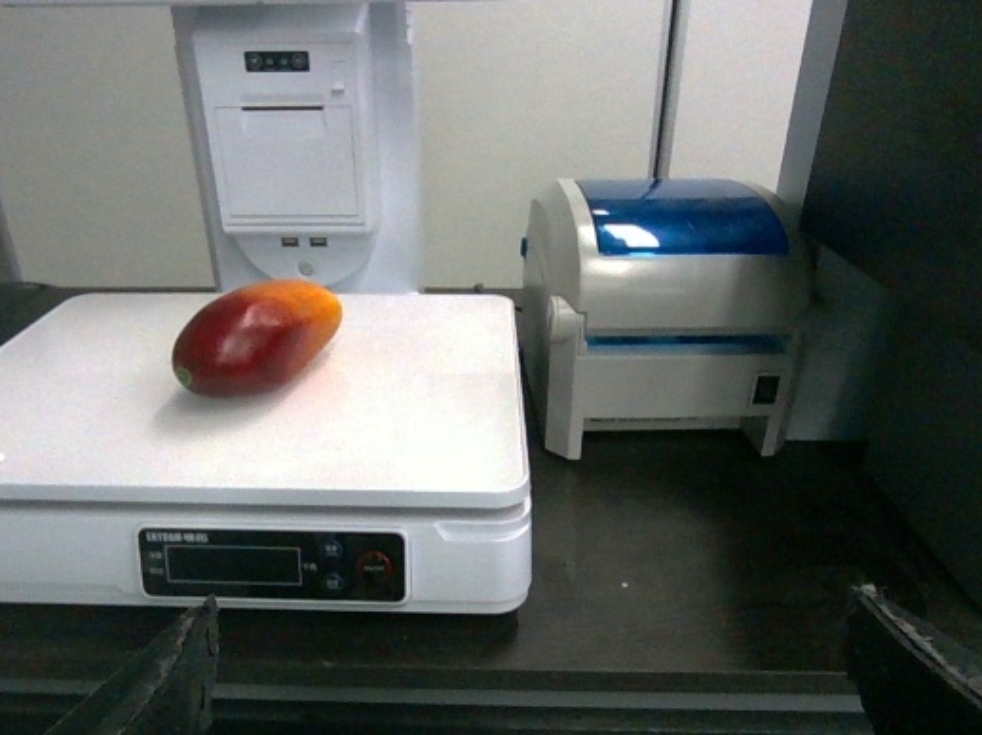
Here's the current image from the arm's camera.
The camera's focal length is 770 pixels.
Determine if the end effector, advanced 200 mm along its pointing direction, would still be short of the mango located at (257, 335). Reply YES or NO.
YES.
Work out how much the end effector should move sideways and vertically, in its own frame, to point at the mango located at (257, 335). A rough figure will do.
Left by 12 cm / down by 8 cm.
